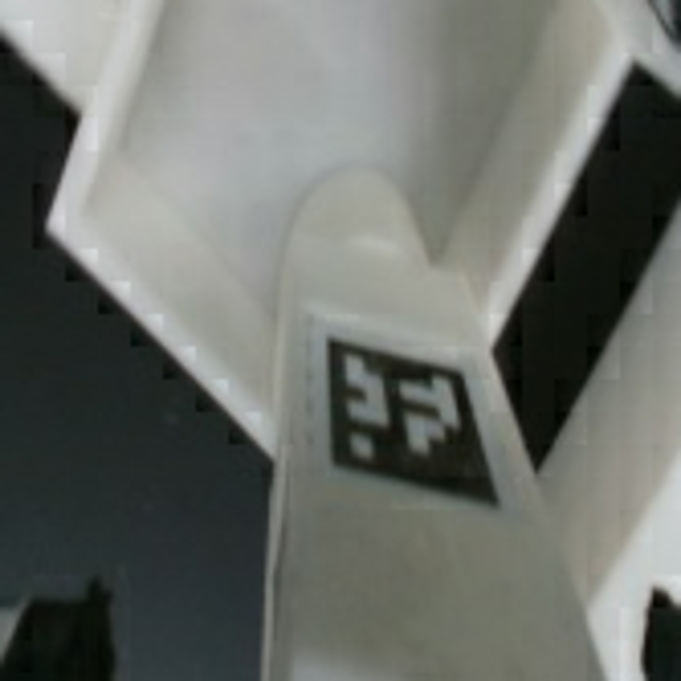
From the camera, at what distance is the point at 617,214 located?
0.143m

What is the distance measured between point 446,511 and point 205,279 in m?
0.072

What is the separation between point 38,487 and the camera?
0.151m

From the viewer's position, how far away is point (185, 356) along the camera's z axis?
0.390ft

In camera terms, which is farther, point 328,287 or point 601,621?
point 601,621

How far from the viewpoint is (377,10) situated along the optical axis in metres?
0.129

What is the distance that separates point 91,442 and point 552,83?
0.111 metres

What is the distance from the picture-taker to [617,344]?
0.471ft

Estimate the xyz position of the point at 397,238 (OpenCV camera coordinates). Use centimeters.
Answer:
(1.2, -1.2, 13.6)

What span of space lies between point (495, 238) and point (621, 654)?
2.09 inches

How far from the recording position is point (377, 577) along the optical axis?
2.64 inches

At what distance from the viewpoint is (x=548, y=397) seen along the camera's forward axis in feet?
0.500

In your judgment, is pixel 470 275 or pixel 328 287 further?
pixel 470 275

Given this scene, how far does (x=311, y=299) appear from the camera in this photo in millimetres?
99

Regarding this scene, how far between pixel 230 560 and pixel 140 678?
31mm

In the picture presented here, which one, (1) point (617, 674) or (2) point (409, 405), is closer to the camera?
(2) point (409, 405)

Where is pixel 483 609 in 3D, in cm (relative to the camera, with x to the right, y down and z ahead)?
(1.5, 1.6, 6.8)

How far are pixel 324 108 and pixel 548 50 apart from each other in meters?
0.046

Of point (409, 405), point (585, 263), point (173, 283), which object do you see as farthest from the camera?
point (585, 263)

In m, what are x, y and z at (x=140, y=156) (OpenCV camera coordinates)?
(-0.041, -0.021, 0.133)

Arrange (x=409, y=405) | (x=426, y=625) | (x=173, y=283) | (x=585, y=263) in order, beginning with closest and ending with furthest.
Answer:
(x=426, y=625), (x=409, y=405), (x=173, y=283), (x=585, y=263)

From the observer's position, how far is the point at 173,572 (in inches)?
6.23
